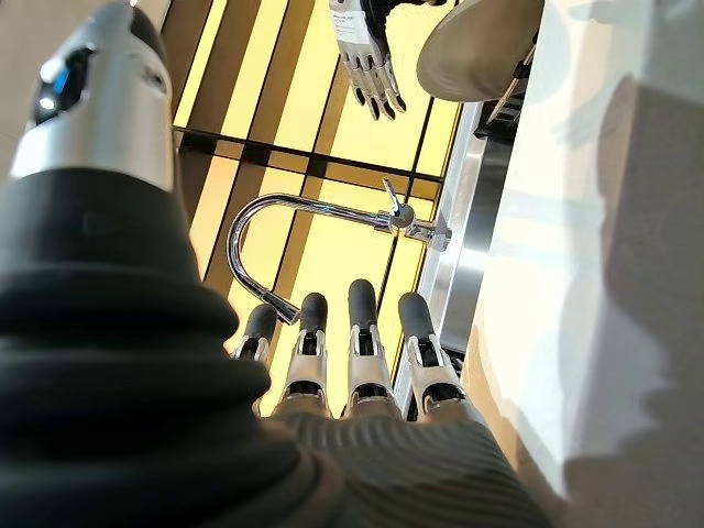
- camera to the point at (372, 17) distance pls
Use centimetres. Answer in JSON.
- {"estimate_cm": 37.0}
